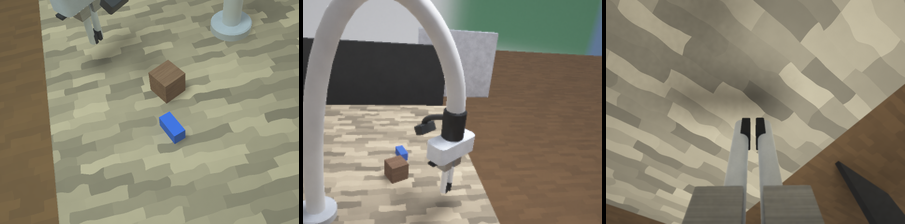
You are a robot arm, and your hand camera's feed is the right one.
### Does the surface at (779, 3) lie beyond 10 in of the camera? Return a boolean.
False

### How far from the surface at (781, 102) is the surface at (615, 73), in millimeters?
Approx. 193 mm

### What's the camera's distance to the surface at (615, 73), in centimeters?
Approx. 17.6 cm

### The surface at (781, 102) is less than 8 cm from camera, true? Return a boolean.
False

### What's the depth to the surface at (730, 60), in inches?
Approx. 6.7 in

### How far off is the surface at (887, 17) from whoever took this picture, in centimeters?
Approx. 15.0 cm

